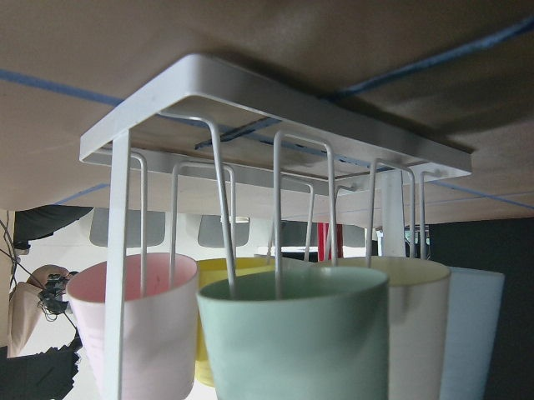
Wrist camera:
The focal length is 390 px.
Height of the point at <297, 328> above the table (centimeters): 9.1
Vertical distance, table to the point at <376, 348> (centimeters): 10.1
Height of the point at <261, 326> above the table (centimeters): 9.1
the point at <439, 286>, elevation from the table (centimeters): 8.5
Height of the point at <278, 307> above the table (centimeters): 8.5
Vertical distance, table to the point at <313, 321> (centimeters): 8.9
